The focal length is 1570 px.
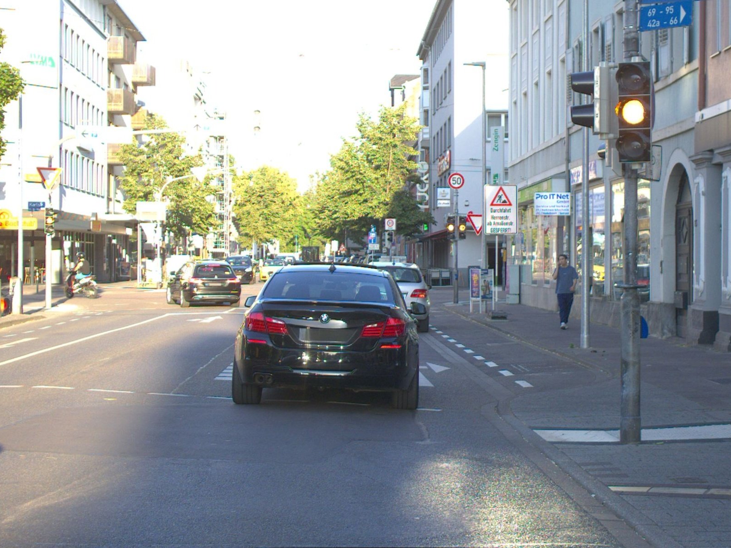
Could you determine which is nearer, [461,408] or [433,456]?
[433,456]

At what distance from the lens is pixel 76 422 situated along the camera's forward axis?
13.6 meters

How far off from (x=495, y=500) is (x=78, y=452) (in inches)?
138

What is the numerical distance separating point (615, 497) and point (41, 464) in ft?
13.2

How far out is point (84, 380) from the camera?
60.1ft

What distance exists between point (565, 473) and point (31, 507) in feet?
13.0

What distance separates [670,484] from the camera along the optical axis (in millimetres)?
10602

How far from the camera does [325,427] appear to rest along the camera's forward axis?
13.7m

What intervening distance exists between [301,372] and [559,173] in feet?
106

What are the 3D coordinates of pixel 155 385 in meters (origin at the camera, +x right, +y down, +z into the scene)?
(-2.43, 1.28, 18.12)

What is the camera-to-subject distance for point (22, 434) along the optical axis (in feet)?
41.8

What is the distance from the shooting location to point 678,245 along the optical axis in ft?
98.9

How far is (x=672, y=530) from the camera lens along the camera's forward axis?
855 cm

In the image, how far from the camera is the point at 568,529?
8.60 meters

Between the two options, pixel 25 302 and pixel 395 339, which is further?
pixel 25 302

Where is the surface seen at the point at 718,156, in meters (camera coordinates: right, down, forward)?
(5.87, -1.94, 25.99)

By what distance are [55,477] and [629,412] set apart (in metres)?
7.04

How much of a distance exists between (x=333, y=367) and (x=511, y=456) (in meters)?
3.05

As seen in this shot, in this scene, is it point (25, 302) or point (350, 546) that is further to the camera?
point (25, 302)

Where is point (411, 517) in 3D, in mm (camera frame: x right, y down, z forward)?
(265, 1390, 8987)

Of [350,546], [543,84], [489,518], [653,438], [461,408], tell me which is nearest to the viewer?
[350,546]

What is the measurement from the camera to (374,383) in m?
14.6

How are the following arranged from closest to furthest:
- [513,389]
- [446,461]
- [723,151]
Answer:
[446,461] → [513,389] → [723,151]
